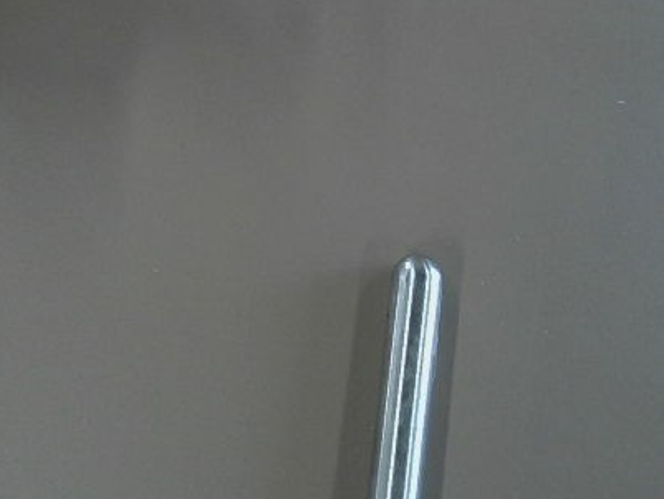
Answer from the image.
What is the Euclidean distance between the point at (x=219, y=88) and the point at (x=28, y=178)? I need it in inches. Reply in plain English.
The distance separating the point at (x=219, y=88) and the point at (x=28, y=178) is roughly 3.9 inches.

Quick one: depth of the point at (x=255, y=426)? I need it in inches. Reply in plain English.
From the viewpoint of this photo, the point at (x=255, y=426) is 14.4 inches away.

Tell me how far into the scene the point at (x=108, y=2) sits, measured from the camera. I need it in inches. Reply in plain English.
The picture puts the point at (x=108, y=2) at a depth of 14.6 inches.

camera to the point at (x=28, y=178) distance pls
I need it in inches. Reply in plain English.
From where the picture was taken, the point at (x=28, y=178) is about 14.5 inches away.

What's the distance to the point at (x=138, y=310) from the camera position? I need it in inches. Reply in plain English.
The distance from the camera to the point at (x=138, y=310) comes out to 14.4 inches.

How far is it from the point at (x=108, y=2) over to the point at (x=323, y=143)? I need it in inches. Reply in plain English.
The estimated distance from the point at (x=323, y=143) to the point at (x=108, y=2) is 4.9 inches.

